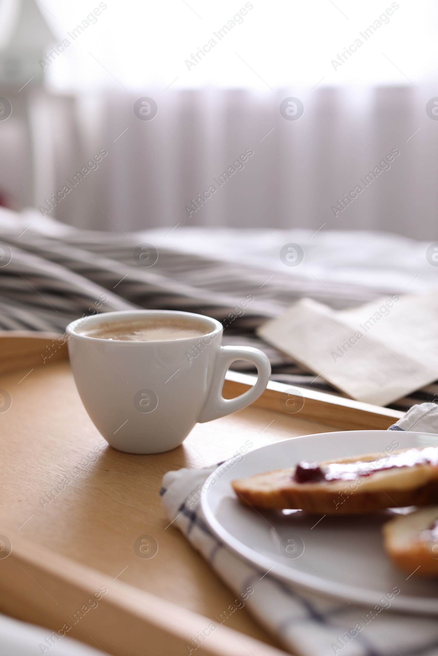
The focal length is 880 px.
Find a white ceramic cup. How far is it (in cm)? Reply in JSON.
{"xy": [157, 380], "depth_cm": 44.8}
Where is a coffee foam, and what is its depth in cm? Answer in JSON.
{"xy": [146, 330], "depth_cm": 49.1}
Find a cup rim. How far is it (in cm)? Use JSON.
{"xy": [140, 312], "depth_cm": 50.1}
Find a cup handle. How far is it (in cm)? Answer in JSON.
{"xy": [219, 378], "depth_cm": 47.7}
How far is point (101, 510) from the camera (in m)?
0.412
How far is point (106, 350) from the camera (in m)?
0.442
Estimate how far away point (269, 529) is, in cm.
36.8
